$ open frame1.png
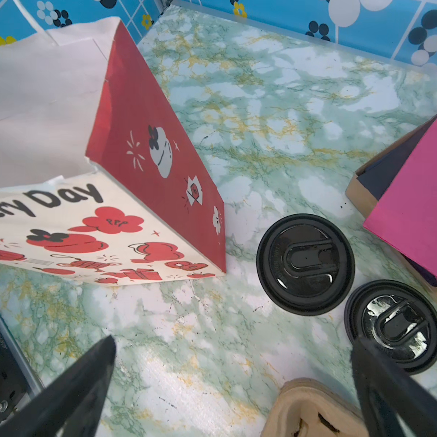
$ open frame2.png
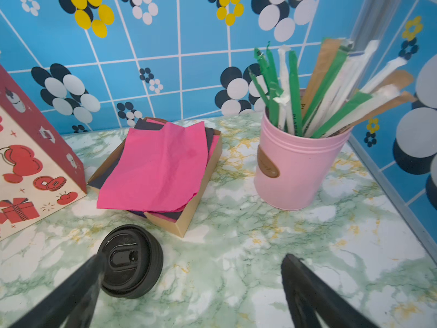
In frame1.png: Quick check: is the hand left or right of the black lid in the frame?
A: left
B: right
A
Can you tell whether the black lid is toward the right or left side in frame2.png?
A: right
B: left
B
